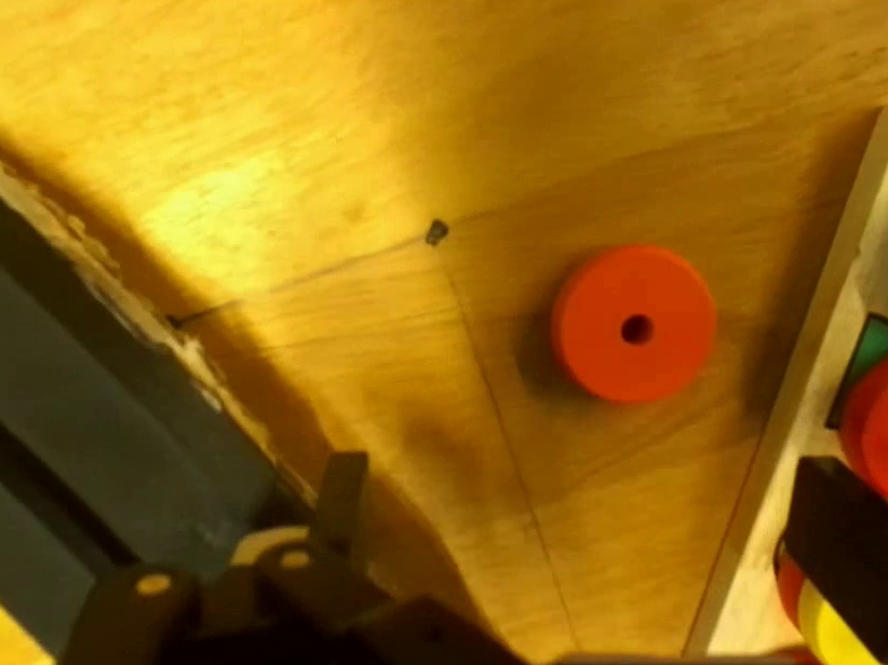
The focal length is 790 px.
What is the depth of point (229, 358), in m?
0.191
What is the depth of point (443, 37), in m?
0.172
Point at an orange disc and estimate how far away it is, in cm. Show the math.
Position in the image: (634, 321)
Endpoints: (552, 324), (715, 324)
Size in pixels = 715 - 552 = 163 px
True size ~ 3.6 cm
Depth = focal length * true size / size in pixels = 790 * 3.6 / 163 = 17.4 cm
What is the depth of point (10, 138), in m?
0.177
